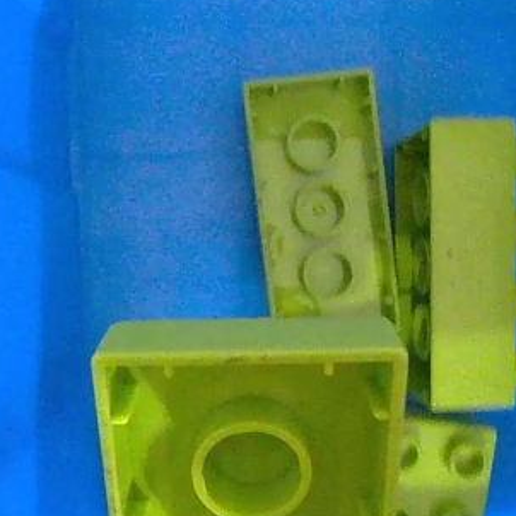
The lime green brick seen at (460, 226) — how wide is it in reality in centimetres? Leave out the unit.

2.9

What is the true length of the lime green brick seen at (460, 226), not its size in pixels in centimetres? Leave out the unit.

6.4

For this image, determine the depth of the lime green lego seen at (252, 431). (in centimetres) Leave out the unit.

7.3

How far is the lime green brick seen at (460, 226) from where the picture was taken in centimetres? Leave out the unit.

14.6

